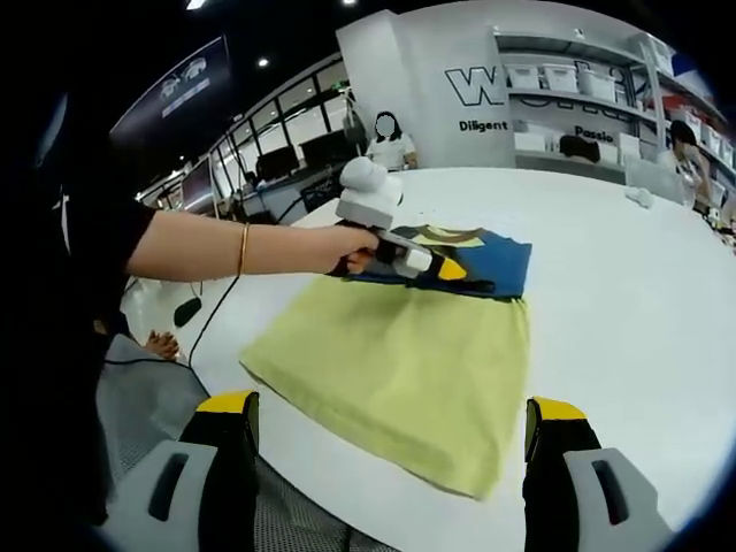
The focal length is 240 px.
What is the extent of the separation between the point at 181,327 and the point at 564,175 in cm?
138.6

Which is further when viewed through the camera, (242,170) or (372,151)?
(242,170)

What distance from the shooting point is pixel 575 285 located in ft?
0.89

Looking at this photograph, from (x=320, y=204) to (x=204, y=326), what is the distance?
206.7 centimetres

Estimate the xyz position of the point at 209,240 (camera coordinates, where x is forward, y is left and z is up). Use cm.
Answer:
(19.5, 17.2, 4.9)

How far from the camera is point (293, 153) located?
262.5cm

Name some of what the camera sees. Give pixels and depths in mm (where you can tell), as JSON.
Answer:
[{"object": "garment", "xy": [420, 334], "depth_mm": 280}, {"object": "white round table", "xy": [644, 311]}]

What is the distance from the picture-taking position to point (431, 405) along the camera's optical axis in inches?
8.04

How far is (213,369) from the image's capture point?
1.018 ft

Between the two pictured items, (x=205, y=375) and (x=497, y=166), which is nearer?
(x=205, y=375)

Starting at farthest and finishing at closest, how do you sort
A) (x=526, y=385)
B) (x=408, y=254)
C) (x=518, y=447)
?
(x=408, y=254)
(x=526, y=385)
(x=518, y=447)

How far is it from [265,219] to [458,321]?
266.1 cm

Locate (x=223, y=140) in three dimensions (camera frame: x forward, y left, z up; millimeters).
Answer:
(4118, 3818, 3592)

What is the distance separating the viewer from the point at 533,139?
1389 millimetres

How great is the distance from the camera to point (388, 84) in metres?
1.85

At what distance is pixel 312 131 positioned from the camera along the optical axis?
329.6 centimetres

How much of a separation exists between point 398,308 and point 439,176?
0.77m

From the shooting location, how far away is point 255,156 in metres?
4.09
